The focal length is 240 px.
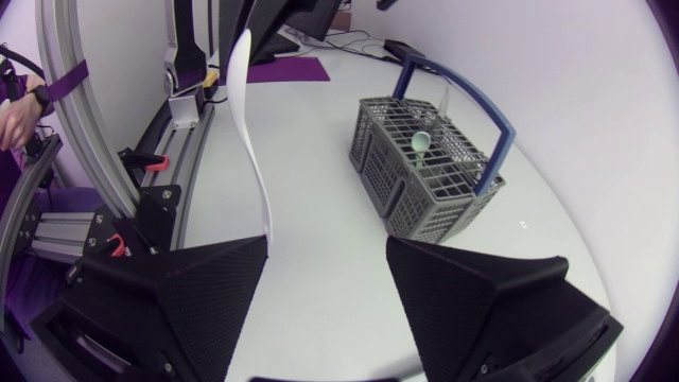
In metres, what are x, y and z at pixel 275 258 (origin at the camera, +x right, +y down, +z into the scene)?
(-0.070, 0.102, 0.294)

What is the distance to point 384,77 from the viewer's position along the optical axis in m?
0.796

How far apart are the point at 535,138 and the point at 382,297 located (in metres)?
0.703

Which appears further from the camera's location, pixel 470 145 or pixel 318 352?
pixel 470 145

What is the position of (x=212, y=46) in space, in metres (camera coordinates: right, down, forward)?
(-1.393, -1.579, 2.313)

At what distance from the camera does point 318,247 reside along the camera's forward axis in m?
0.312

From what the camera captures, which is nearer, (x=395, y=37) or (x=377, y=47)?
(x=377, y=47)

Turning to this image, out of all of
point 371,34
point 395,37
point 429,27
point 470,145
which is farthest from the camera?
point 371,34

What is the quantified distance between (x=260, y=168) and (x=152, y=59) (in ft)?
6.534

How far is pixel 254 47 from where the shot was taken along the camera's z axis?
91 millimetres

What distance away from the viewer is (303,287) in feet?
0.890

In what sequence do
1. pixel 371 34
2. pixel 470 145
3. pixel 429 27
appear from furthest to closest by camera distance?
pixel 371 34, pixel 429 27, pixel 470 145

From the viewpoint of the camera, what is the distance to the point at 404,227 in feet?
0.961

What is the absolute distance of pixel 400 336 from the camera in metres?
0.234

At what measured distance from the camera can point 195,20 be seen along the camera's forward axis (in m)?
2.003

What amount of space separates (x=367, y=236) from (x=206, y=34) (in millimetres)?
2954

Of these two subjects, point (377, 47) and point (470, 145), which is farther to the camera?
point (377, 47)

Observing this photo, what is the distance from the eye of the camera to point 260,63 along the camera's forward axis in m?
0.754

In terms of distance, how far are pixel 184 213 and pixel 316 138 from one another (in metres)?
0.290

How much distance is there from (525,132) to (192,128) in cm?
92.2

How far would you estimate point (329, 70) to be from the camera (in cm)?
77.7

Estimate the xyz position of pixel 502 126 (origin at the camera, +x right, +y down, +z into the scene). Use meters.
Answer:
(0.176, -0.053, 0.197)

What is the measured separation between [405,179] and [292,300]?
197mm
